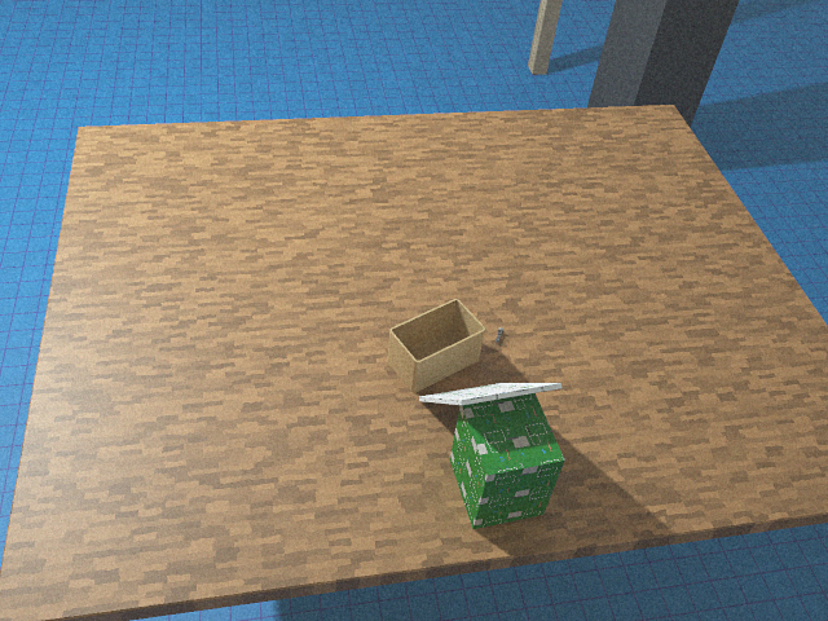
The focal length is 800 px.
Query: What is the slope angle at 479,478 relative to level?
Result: 90°
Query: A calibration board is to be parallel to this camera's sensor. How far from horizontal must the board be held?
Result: 43°
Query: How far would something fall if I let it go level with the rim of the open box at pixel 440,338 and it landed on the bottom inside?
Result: 6 cm
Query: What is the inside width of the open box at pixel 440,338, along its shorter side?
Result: 7 cm
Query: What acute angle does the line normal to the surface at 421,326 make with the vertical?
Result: 90°
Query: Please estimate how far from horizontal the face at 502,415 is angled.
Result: 0°
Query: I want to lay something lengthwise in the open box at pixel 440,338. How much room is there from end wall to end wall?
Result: 11 cm
